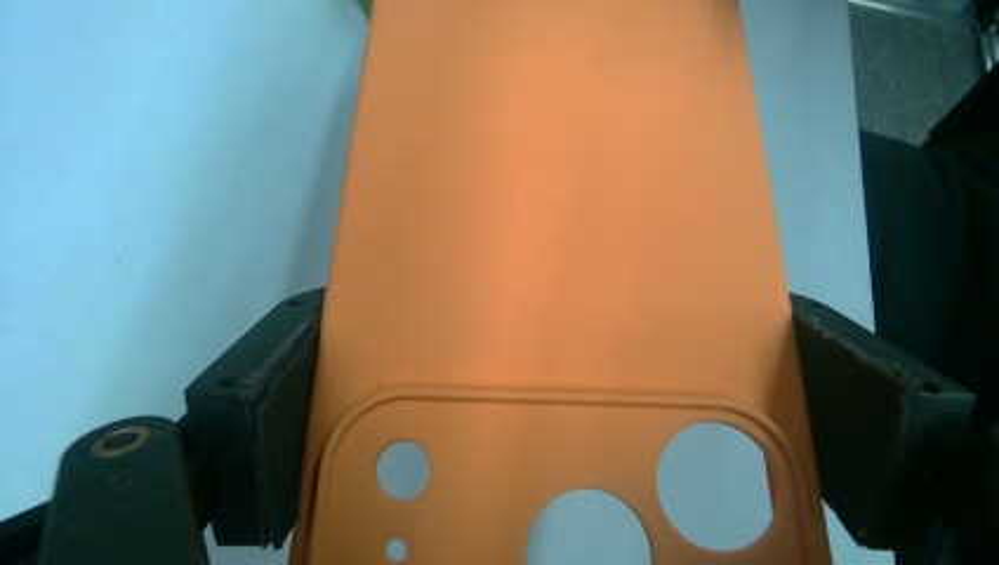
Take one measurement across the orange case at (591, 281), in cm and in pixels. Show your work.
Real size ≈ 7.4 cm
Opposite edges: (330, 280), (782, 282)
Apparent size = √((782 − 330)² + (282 − 280)²) = 452 px
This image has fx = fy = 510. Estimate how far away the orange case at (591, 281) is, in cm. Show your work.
Distance = focal length × real size ÷ apparent size = 510 × 7.4 ÷ 452 = 8.3 cm
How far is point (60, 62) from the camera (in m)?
0.19
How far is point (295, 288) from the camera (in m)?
0.17
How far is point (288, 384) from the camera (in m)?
0.07
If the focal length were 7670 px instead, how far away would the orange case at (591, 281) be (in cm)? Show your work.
Distance = focal length × real size ÷ apparent size = 7670 × 7.4 ÷ 452 = 125.6 cm
